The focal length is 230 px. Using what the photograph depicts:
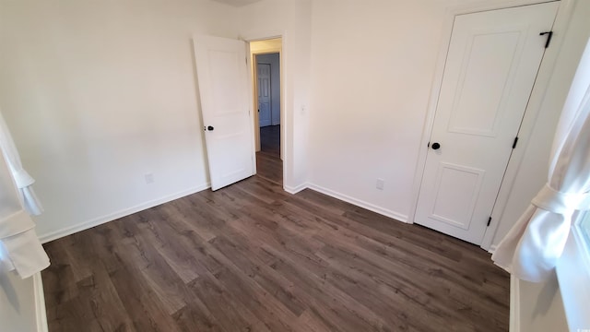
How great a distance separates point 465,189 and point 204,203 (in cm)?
295

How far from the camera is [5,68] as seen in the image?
74.9 inches

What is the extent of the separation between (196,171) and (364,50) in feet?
8.72

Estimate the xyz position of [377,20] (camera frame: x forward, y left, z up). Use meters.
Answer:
(2.35, -0.83, 1.45)

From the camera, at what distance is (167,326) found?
1536 mm

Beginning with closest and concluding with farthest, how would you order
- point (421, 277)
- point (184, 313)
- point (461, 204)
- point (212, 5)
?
point (184, 313) < point (421, 277) < point (461, 204) < point (212, 5)

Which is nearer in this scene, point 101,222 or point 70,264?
point 70,264

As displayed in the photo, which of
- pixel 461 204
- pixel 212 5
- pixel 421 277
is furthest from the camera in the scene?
pixel 212 5

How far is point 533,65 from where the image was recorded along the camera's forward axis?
1.74 m

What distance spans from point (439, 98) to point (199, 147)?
294 cm

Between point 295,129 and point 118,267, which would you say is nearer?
point 118,267

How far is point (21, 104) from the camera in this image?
2.01 meters

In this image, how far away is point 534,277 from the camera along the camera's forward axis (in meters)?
1.09

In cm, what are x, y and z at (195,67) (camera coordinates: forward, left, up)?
(296, 125, 124)

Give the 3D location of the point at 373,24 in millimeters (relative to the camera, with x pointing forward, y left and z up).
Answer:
(2385, -800, 1437)

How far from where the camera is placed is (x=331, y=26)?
2.71 metres

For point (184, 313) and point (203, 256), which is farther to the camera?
point (203, 256)

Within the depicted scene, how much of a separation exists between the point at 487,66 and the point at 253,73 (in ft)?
13.4

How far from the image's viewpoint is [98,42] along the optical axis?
228 centimetres

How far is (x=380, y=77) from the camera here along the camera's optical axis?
8.11 ft

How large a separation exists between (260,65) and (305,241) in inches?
248

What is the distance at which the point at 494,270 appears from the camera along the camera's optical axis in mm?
1998

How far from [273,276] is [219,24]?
10.3ft
